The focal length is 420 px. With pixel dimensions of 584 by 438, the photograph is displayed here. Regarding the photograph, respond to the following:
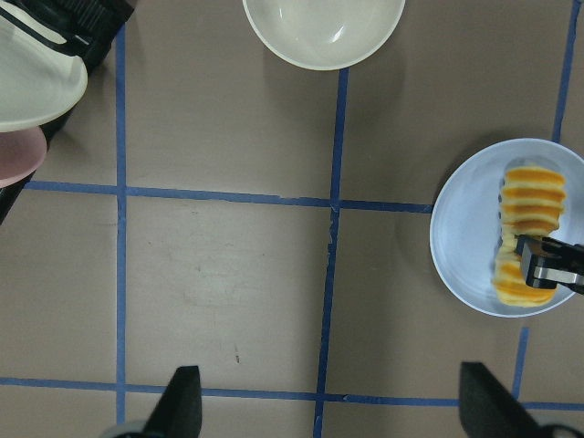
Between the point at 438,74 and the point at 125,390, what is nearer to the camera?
the point at 438,74

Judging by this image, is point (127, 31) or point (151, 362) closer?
point (127, 31)

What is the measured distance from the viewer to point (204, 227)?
480 millimetres

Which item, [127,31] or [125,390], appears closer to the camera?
[127,31]

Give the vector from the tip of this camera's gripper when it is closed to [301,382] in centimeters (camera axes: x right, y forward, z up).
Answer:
(-0.5, 35.3, -14.2)

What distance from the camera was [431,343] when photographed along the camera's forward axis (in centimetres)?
50.9

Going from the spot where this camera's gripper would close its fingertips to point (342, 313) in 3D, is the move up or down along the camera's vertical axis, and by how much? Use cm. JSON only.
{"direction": "down", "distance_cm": 5.4}

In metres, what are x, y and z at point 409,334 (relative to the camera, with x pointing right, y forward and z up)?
(0.136, 0.507, -0.140)

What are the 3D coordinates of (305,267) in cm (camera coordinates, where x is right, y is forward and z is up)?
(1.1, 49.0, -5.8)

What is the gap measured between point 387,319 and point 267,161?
0.234 meters

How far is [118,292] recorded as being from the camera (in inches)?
19.33

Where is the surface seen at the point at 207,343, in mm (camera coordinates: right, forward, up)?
(-105, 503, -150)

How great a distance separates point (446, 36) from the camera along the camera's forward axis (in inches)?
17.76

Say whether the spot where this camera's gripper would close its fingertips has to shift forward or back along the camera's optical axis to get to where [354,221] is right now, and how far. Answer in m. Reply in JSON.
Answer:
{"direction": "forward", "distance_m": 0.322}

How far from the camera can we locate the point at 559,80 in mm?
462

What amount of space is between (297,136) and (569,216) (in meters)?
0.326

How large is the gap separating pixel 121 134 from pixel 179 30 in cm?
12.7

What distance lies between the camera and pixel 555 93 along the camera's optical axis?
0.464 m

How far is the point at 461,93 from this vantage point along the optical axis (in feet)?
1.515

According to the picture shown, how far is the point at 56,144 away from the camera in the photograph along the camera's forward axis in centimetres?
46.2

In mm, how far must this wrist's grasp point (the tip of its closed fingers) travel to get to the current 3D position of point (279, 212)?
327

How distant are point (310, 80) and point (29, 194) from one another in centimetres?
33.7

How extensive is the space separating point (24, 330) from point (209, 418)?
0.244m

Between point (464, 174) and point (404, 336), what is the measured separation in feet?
0.664

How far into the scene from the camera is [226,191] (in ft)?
1.555
